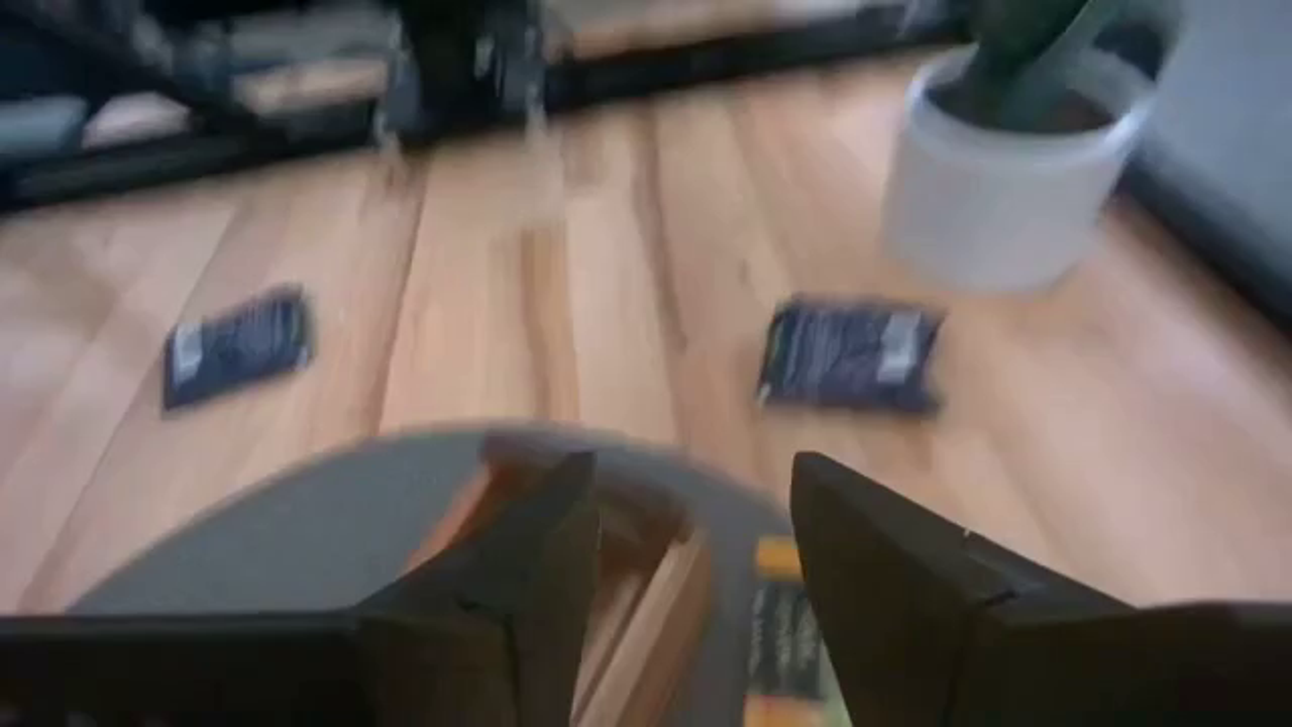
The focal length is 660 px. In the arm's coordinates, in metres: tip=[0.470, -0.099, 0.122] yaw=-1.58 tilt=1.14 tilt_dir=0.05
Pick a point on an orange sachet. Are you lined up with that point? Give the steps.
Orange sachet: at (778, 608)
Where the gripper would land if lowered straight down: (727, 721)
Gap right in the picture ≈ 0.021 m
Gap up in the picture ≈ 0.033 m
Picture right, in the arm's axes = (cos(yaw), sin(yaw)) = (cos(-1.58), sin(-1.58)) = (-0.009, -1.000)
Picture up, in the arm's axes = (-sin(yaw), cos(yaw)) = (1.000, -0.009)
Move = gap right × picture right + gap up × picture up = 0.021 × (-0.009, -1.000) + 0.033 × (1.000, -0.009) = (0.033, -0.021) m
New position = tip + move = (0.470, -0.099) + (0.033, -0.021) = (0.503, -0.120) m
Length of the move = √(0.033² + (-0.021)²) = 0.039 m
Lined up (within 0.02 m)? 0.039 ≥ 0.02, so no
